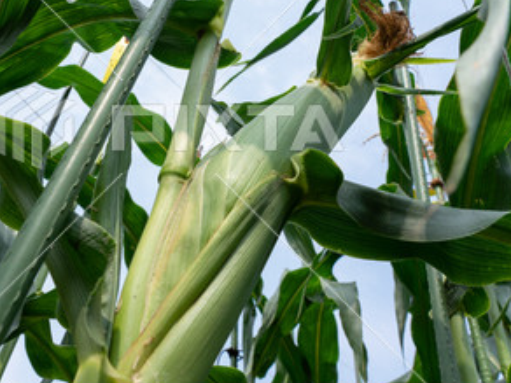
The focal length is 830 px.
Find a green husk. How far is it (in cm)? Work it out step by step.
Pixel: (224, 233)
Edges: (130, 373), (357, 65)
Apparent size = √((357 − 130)² + (373 − 65)²) = 383 px
Physical size ≈ 26.9 cm
Depth = focal length × physical size / apparent size = 830 × 26.9 / 383 = 58.3 cm
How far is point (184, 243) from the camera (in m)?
0.577
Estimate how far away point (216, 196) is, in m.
0.606
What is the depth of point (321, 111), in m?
0.712
